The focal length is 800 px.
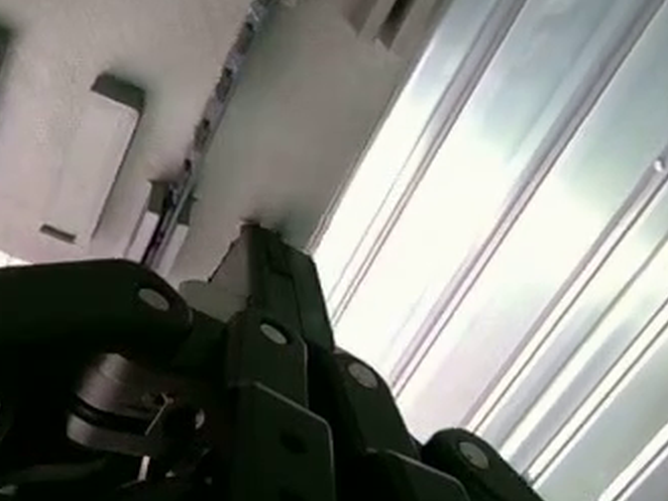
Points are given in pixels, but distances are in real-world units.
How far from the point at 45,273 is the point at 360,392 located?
0.05m

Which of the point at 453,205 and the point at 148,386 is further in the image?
the point at 453,205

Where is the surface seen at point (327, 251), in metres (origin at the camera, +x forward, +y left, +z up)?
(0.303, 0.003, -0.001)

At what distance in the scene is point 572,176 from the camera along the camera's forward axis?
30.0cm

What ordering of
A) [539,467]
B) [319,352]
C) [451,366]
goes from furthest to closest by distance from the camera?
[539,467] → [451,366] → [319,352]

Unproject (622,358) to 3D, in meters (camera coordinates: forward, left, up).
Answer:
(0.337, -0.114, -0.044)

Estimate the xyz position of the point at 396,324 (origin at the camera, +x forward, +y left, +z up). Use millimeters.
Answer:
(321, -24, -29)

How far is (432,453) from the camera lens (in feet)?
0.41

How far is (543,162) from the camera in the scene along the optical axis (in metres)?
0.30

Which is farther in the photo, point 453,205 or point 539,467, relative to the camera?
point 539,467

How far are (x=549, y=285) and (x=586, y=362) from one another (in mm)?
41

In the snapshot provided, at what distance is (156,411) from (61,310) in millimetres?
21

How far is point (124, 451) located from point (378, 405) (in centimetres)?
4.0

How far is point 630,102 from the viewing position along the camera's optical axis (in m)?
0.29

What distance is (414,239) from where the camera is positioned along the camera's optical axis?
11.99 inches

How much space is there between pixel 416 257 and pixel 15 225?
0.487ft

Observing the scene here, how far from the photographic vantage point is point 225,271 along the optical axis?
165mm

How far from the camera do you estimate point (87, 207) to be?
0.27m

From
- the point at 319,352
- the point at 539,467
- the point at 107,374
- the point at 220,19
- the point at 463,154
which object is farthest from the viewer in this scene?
the point at 539,467

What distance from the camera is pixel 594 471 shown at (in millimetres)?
363

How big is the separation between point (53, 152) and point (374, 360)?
5.87 inches

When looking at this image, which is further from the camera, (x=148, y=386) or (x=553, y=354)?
(x=553, y=354)

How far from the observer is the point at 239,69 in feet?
0.82
